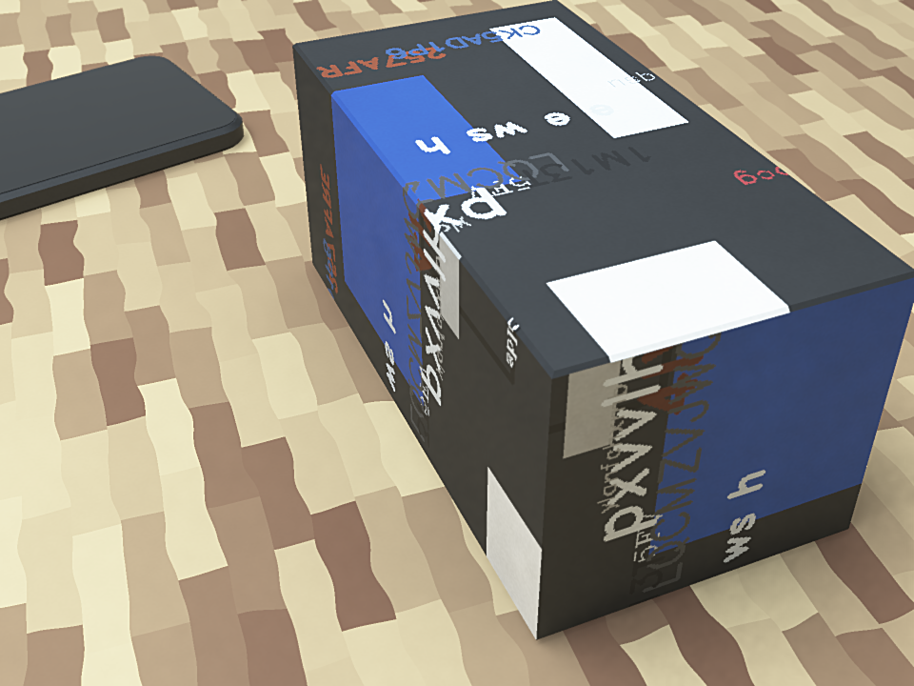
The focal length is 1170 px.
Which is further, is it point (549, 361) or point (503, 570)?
point (503, 570)

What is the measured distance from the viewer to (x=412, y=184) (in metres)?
0.229

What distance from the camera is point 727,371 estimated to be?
0.198m

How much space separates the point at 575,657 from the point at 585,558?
21 millimetres

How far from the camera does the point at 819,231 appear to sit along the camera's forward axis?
215 mm

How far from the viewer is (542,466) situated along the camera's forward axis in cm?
19.5

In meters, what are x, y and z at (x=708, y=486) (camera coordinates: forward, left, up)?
(0.215, -0.046, -0.026)

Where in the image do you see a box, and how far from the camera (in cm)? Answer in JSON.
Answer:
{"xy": [593, 305], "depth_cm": 19.6}

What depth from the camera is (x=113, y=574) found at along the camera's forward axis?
23.5 centimetres

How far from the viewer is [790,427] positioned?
215 millimetres

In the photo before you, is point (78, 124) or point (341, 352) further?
point (78, 124)

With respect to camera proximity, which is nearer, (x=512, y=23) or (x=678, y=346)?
(x=678, y=346)

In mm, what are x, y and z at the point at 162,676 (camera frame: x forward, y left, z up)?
(215, 54, -62)

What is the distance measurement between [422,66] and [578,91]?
38 millimetres

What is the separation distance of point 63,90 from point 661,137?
0.771ft

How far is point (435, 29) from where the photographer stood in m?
0.290

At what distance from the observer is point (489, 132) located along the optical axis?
246 millimetres

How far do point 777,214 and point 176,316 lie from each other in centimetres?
15.9
